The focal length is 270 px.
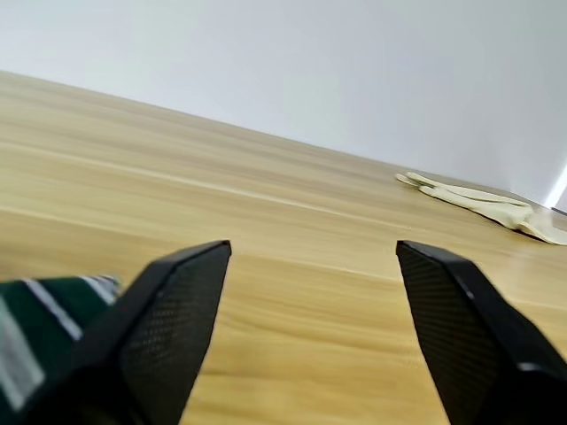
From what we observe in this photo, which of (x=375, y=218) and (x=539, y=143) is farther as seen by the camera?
(x=539, y=143)

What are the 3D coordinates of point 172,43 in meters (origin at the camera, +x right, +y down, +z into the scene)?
(-0.220, -0.353, 0.517)

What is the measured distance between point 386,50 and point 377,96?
8.4cm

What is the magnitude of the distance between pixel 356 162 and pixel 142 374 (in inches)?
24.39

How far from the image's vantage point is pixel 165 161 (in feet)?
1.107

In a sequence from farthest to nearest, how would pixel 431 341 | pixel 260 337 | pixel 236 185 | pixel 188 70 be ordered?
pixel 188 70 → pixel 236 185 → pixel 260 337 → pixel 431 341

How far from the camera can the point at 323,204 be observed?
348 mm

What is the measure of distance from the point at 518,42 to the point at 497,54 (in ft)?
0.155

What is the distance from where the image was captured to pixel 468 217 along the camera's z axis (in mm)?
465

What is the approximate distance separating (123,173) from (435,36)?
24.39 inches

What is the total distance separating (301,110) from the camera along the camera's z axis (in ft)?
1.926

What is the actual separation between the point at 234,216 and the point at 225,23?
0.450 meters

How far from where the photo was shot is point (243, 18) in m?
0.505

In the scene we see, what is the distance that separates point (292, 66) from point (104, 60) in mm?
370

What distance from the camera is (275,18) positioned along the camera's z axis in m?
0.509

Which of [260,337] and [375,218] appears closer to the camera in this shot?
[260,337]

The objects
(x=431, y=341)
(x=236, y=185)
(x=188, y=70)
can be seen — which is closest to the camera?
(x=431, y=341)

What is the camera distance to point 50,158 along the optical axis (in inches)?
10.77

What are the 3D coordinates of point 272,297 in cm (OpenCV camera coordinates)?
(-1.0, 4.7, 17.9)

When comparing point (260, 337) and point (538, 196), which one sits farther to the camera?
point (538, 196)

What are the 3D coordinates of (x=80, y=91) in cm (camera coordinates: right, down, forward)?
(-41.6, -27.3, 53.8)

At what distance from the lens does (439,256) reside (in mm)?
73

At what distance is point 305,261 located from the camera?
8.95 inches
